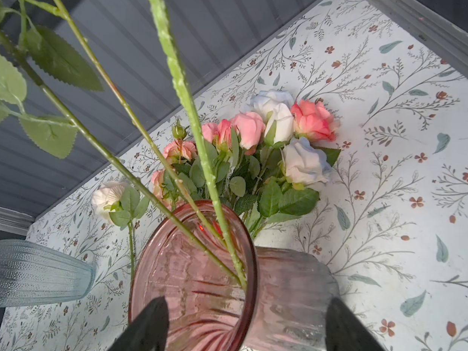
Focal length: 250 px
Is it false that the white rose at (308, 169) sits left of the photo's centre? yes
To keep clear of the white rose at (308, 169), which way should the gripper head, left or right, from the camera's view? left
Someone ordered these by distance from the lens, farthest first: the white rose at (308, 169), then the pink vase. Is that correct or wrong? correct
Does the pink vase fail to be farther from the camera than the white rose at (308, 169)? yes
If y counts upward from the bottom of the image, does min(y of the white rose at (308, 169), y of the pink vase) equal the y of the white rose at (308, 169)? no
